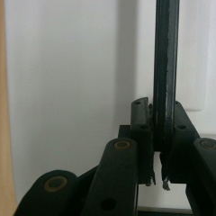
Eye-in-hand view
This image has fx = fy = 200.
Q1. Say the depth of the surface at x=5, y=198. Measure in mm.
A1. 374

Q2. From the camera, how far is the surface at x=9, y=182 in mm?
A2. 368

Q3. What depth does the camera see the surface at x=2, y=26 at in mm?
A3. 326

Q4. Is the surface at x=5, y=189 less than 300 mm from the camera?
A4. no

